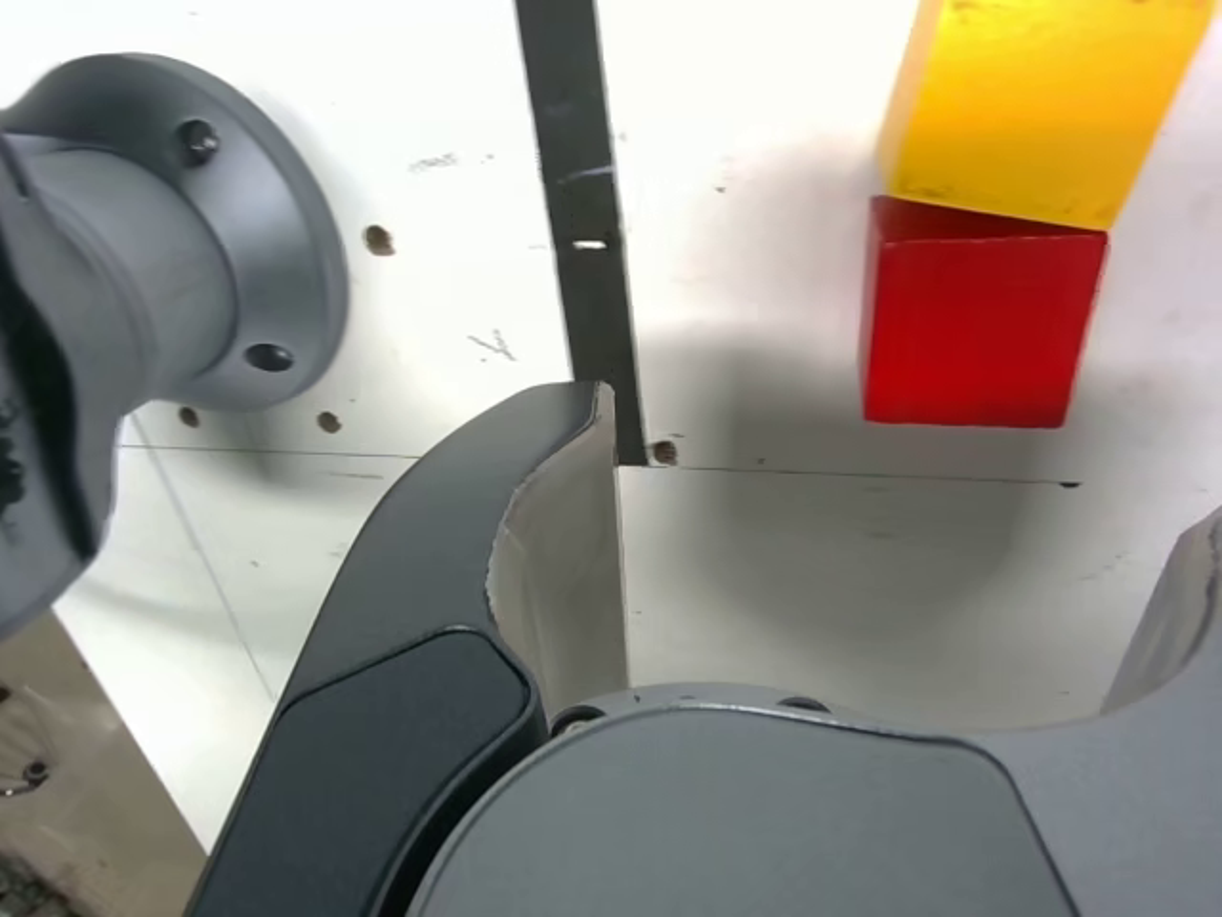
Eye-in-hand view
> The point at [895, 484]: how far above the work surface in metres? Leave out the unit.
0.00
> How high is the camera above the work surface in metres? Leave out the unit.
0.19
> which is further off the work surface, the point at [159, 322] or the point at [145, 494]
point at [159, 322]
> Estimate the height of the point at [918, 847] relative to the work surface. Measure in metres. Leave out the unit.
0.16
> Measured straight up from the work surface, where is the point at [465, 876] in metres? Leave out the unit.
0.17
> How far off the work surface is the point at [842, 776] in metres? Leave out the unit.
0.15
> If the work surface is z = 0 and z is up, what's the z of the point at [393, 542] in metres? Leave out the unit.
0.13
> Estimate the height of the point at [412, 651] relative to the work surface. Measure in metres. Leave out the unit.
0.15
